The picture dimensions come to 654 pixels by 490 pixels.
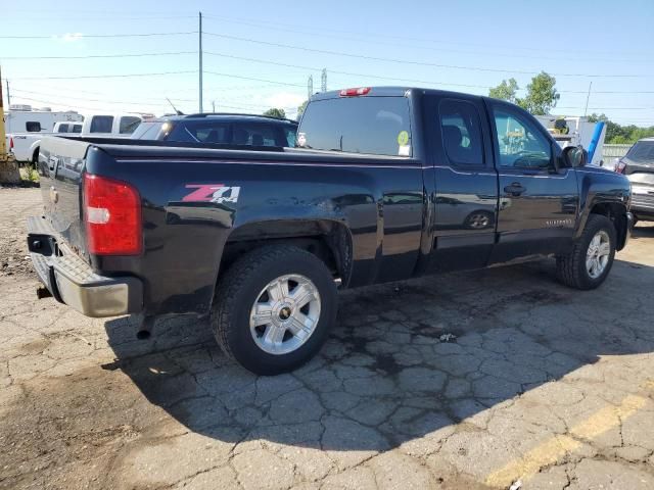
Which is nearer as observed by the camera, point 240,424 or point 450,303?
point 240,424

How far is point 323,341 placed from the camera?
3668 mm

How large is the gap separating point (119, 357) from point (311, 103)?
119 inches

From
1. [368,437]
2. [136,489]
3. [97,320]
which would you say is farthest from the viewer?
[97,320]

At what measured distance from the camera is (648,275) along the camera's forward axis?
6.62 meters

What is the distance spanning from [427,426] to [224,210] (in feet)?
5.55

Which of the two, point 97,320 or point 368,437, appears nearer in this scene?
point 368,437

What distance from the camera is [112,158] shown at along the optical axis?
270cm

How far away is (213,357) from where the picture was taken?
12.3ft

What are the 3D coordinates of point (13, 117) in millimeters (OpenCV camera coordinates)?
(-13505, -5486, 22422)

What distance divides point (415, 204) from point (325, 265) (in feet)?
2.79

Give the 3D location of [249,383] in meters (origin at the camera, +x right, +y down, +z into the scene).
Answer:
(-0.50, 0.90, 3.38)

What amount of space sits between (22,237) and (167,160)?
589 cm

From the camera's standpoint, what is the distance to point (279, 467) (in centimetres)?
256

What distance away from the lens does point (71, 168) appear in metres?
3.01

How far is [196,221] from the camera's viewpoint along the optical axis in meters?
2.91

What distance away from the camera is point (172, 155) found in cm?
287

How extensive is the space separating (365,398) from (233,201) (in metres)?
1.46

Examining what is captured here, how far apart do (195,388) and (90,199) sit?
136cm

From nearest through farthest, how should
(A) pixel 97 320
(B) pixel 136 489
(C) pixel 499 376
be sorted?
(B) pixel 136 489 → (C) pixel 499 376 → (A) pixel 97 320

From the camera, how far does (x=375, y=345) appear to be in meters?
4.05

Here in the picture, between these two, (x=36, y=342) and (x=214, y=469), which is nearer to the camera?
(x=214, y=469)

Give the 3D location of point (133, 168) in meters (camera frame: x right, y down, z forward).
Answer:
(-1.01, -0.40, 2.71)
